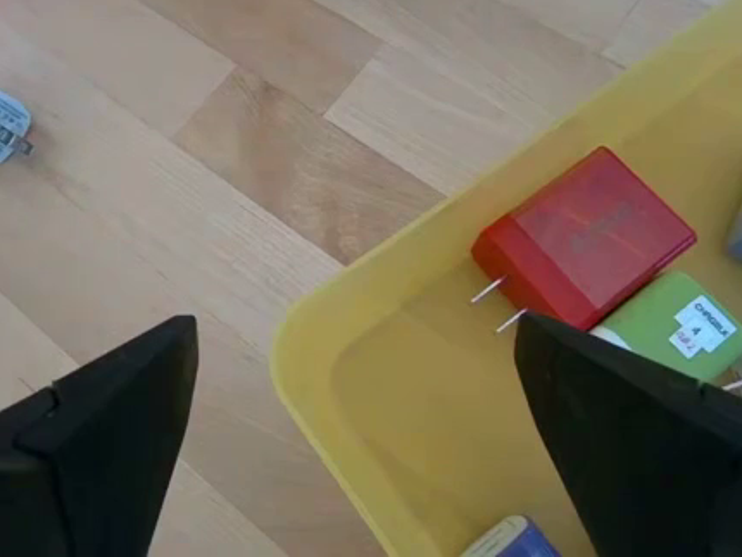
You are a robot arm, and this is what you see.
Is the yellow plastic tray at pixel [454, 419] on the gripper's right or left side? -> Right.
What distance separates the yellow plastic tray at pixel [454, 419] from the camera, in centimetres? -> About 19.8 cm.
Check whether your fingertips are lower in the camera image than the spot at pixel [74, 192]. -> Yes.
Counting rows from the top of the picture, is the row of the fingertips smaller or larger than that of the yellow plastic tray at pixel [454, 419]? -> Smaller.
